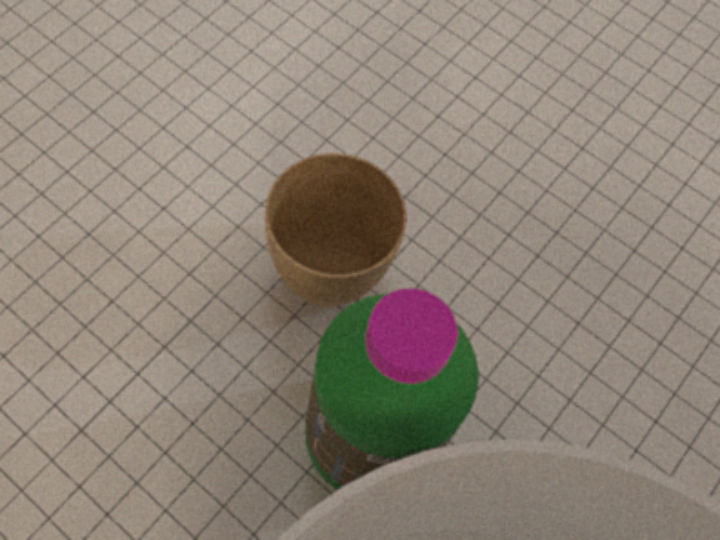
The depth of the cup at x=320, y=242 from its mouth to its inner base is 0.054 meters.
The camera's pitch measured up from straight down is 26 degrees.
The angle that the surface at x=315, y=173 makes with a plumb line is 3 degrees.
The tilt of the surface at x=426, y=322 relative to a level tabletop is 0 degrees.
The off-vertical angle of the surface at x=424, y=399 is 34 degrees.
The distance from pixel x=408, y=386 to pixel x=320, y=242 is 0.161 meters.
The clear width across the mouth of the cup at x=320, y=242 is 0.062 meters.
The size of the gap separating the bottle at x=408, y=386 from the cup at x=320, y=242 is 0.025 meters.
